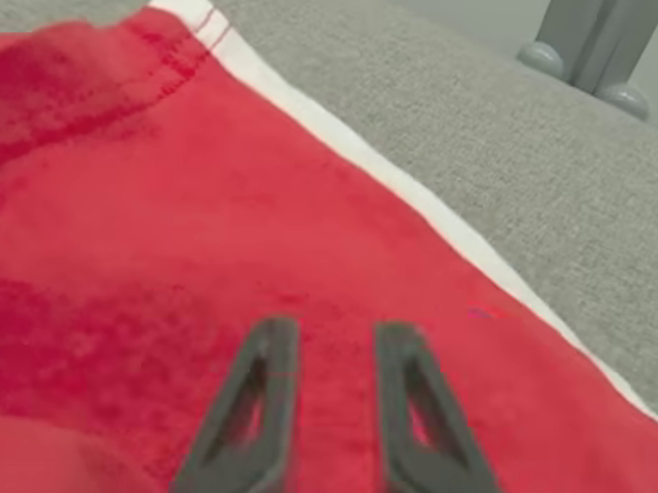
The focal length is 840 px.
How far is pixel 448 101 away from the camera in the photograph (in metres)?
0.305

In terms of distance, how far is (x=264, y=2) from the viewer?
33.2 cm

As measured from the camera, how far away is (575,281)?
240 mm

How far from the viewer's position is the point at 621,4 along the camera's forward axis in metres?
0.595

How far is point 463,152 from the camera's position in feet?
0.912

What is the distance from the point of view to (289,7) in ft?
1.088

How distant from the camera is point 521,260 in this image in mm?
241

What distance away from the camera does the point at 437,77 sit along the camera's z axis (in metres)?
0.320

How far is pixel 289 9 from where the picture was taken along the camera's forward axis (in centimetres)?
33.2

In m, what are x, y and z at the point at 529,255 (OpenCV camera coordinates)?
(0.057, 0.003, 0.244)
